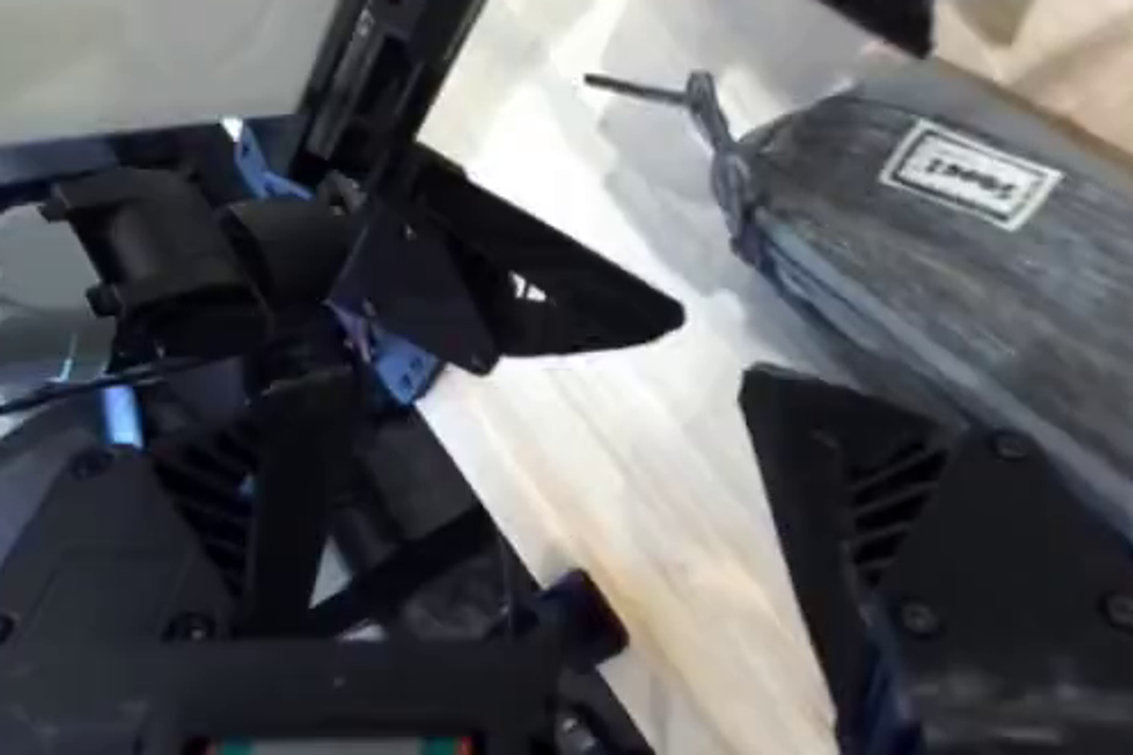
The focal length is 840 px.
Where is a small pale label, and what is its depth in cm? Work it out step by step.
Location: (976, 179)
Edge pixels: (898, 149), (1042, 202)
Span in the image = √((1042 − 898)² + (202 − 149)²) = 153 px
Actual span ≈ 3.6 cm
Depth = focal length × actual span / span in the image = 840 × 3.6 / 153 = 19.8 cm
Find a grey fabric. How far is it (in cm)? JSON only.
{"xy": [1072, 328], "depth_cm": 18.0}
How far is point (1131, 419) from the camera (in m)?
0.169
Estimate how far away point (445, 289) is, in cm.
23.3
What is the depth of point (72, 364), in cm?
35.0
